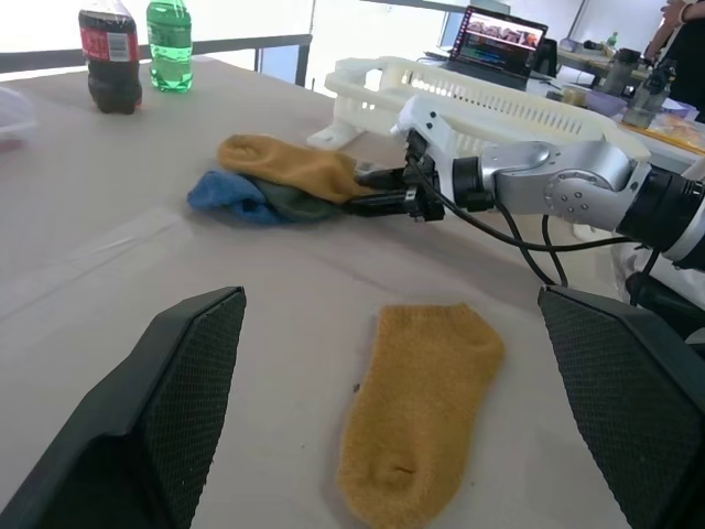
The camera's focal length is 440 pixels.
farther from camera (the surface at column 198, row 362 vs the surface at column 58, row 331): the surface at column 58, row 331
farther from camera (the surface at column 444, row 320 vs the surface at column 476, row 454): the surface at column 444, row 320
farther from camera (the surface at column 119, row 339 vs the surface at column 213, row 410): the surface at column 119, row 339
